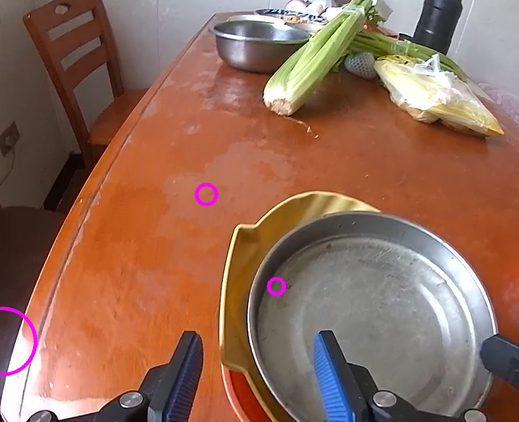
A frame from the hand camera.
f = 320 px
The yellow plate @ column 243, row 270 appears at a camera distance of 0.154 metres.
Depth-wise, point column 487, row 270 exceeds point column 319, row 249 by 0.053 metres.
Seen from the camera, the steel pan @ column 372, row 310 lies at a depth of 0.156 metres.
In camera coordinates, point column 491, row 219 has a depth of 0.282 metres.
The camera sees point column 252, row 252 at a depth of 0.161 metres.
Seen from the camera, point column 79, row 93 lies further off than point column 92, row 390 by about 0.925 metres.
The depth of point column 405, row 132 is 0.384 metres.
